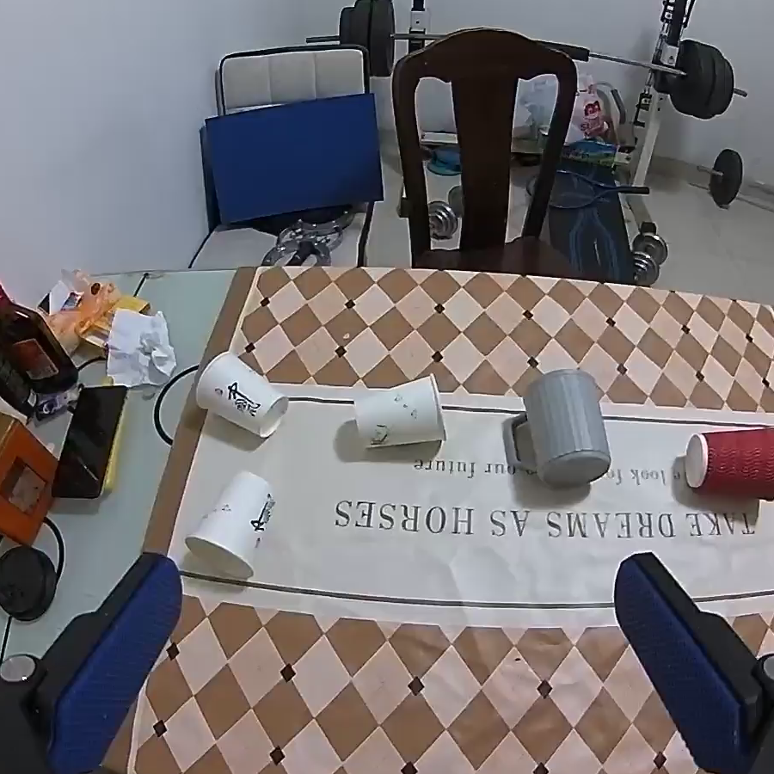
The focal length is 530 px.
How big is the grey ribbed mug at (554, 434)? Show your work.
True size ≈ 11.9 cm
Edges: (544, 374), (563, 486)
Apparent size = √((563 − 544)² + (486 − 374)²) = 114 px
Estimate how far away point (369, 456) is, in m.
0.579
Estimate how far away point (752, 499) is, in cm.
52.8
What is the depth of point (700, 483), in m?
0.511
